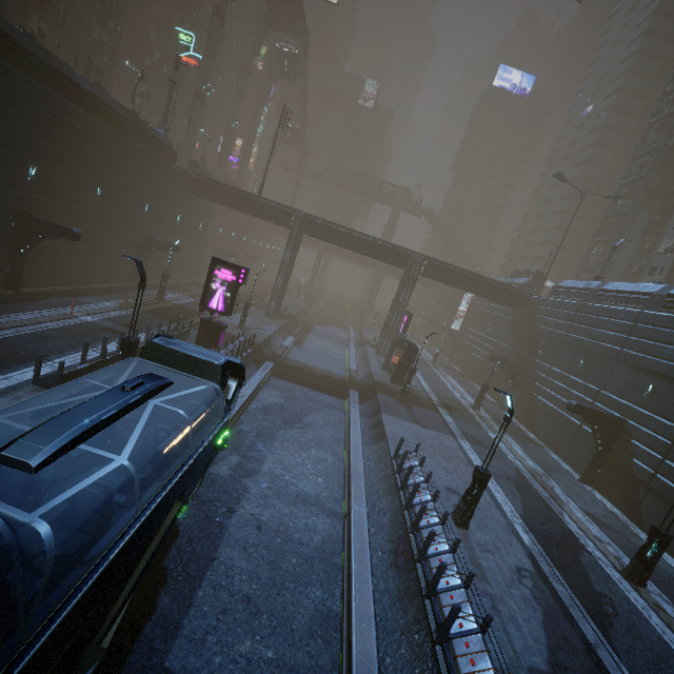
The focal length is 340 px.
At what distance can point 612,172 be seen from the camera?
61781mm

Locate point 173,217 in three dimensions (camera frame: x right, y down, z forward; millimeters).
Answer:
(-17661, -12891, 36344)

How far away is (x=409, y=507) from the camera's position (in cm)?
1302

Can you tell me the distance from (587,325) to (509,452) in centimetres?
1310

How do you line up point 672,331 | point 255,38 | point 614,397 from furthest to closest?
point 255,38, point 614,397, point 672,331

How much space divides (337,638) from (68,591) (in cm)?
761

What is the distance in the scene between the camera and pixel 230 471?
1355 centimetres

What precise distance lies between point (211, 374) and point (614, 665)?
13.9 metres

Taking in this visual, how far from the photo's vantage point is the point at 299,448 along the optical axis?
16.9 m

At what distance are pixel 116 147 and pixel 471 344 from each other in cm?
4446

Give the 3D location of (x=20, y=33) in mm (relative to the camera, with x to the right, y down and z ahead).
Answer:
(-16712, -16045, 17797)

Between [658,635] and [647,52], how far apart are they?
8503cm

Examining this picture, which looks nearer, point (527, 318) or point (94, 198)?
point (94, 198)

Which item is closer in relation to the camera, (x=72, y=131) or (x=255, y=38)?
(x=72, y=131)

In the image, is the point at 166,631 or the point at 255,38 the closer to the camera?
the point at 166,631

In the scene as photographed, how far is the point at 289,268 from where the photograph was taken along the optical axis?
37438 millimetres

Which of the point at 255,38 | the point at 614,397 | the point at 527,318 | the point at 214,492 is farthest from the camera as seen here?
the point at 255,38

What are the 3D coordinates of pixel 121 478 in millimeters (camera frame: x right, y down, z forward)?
(-4271, 2809, 6684)

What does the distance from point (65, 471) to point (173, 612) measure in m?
4.59

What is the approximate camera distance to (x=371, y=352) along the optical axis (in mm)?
39375

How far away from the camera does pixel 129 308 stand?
25297mm

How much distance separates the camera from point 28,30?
84.3 ft

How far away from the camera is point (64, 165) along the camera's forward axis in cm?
2202
